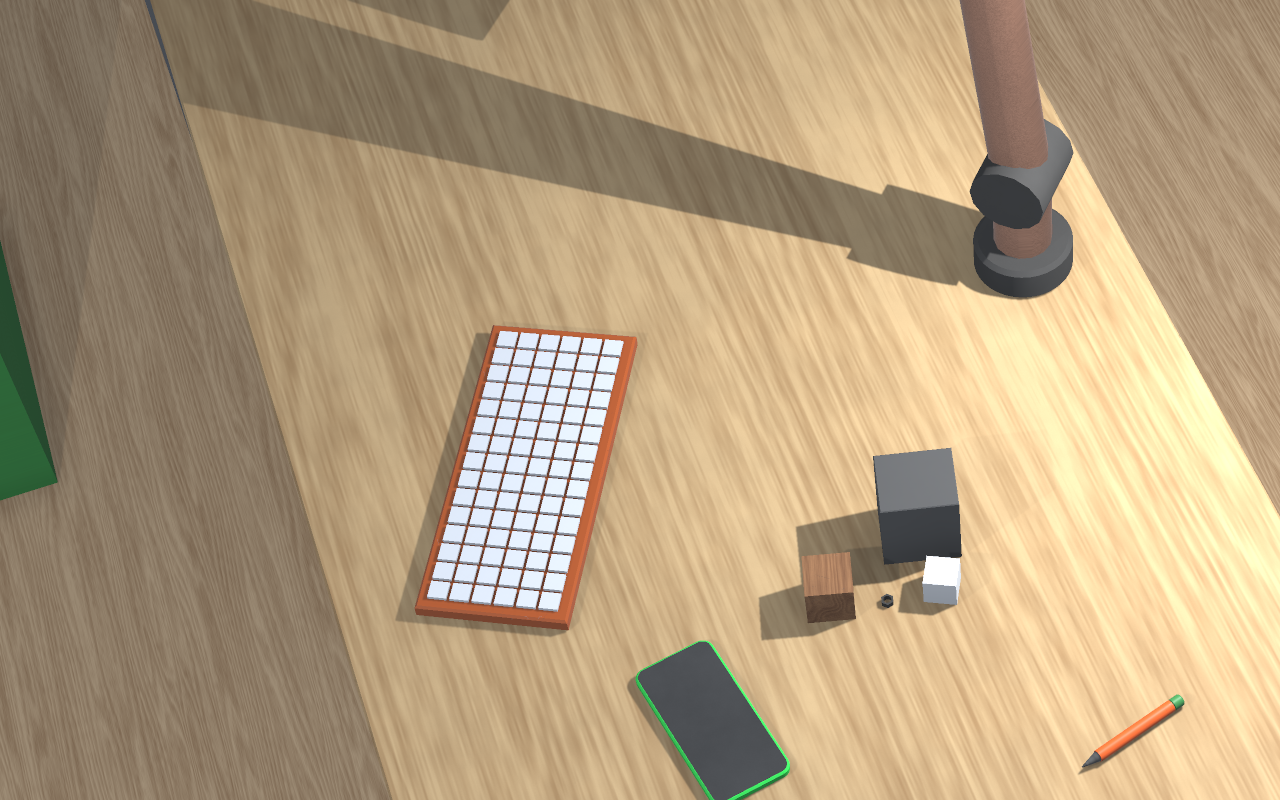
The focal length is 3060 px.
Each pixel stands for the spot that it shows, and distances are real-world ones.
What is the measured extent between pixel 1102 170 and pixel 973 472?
3.550ft

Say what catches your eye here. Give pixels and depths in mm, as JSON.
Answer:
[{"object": "block", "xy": [828, 587], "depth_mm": 2466}, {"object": "phone", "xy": [712, 723], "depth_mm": 2437}]

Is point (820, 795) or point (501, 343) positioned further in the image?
point (501, 343)

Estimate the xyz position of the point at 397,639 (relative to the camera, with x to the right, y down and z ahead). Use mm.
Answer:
(-200, 198, 2529)

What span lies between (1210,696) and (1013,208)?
17.85 inches

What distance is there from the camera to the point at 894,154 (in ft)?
9.158

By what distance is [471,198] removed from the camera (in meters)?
2.817

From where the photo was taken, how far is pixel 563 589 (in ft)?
8.281

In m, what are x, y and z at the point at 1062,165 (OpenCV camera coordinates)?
(0.358, -0.199, 2.595)

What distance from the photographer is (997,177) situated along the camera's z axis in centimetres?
256.6

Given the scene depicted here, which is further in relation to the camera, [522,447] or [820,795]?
[522,447]

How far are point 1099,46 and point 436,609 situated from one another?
4.882 feet

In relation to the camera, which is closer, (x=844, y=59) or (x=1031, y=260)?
(x=1031, y=260)

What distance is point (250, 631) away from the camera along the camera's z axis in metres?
3.304

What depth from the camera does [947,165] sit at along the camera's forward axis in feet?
9.109

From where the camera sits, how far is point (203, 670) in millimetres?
3280

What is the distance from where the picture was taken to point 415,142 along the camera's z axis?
9.406ft

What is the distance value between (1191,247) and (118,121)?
4.335 ft
